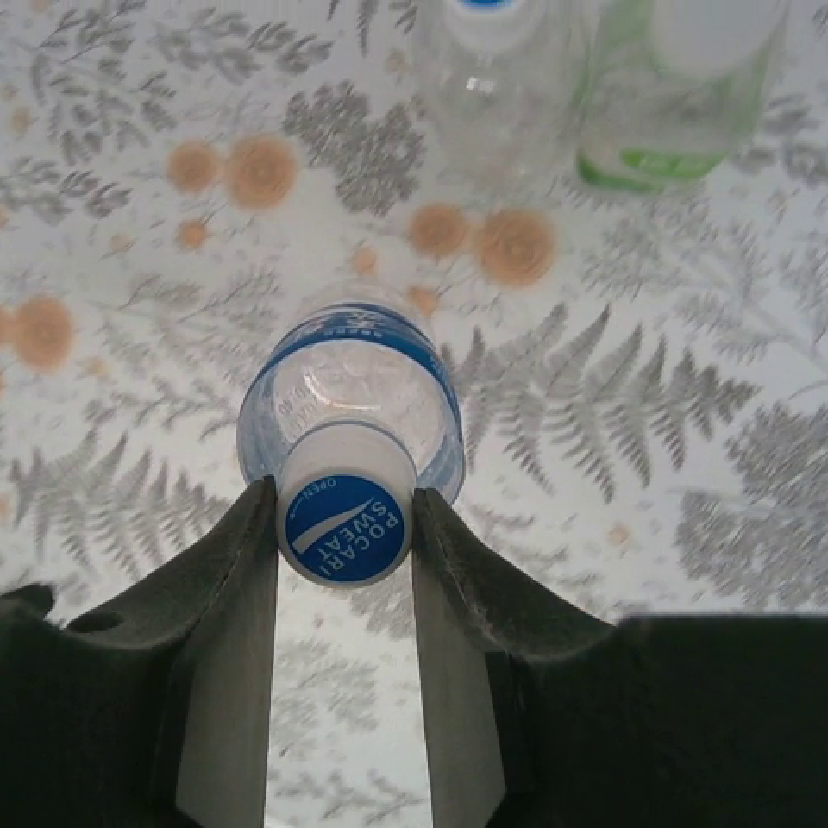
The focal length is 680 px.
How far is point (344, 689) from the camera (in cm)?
11.4
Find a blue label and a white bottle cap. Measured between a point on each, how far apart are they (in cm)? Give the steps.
Blue label: pixel (344, 525), depth ≈ 11.6 cm
White bottle cap: pixel (347, 473), depth ≈ 13.4 cm
Offset across the image ≈ 0.7 cm
Depth offset = 13.4 - 11.6 = 1.8 cm
Total distance = √(offset across the image² + depth offset²) = √(0.7² + 1.8²) = 1.9 cm
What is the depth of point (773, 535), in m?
0.335
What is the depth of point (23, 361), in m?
0.431
